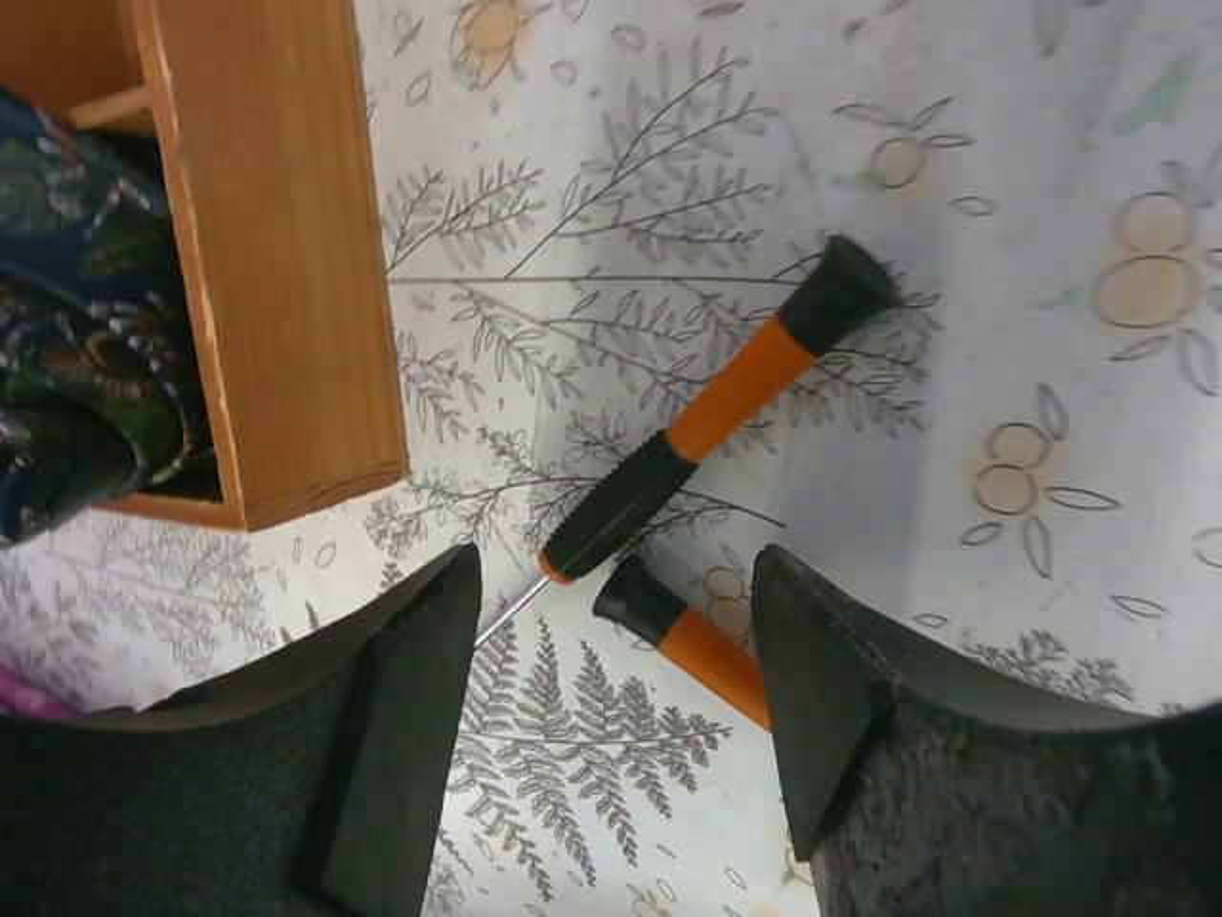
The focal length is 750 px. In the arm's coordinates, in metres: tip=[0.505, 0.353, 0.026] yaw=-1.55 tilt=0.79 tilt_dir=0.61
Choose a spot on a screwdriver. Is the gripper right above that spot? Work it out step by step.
Screwdriver: at (850, 287)
Spot straight below the gripper: (657, 533)
Offset right in the image ≈ 0.042 m
Offset up in the image ≈ 0.052 m
Image right, in the arm's axes = (cos(yaw), sin(yaw)) = (cos(-1.55), sin(-1.55)) = (0.021, -1.000)
Image up, in the arm's axes = (-sin(yaw), cos(yaw)) = (1.000, 0.021)
Move = offset right · image right + offset up · image up = 0.042 · (0.021, -1.000) + 0.052 · (1.000, 0.021) = (0.053, -0.041) m
Target = tip + move = (0.505, 0.353) + (0.053, -0.041) = (0.558, 0.312) m
Length of the move = √(0.053² + (-0.041)²) = 0.067 m
Lined up (within 0.02 m)? 0.067 ≥ 0.02, so no
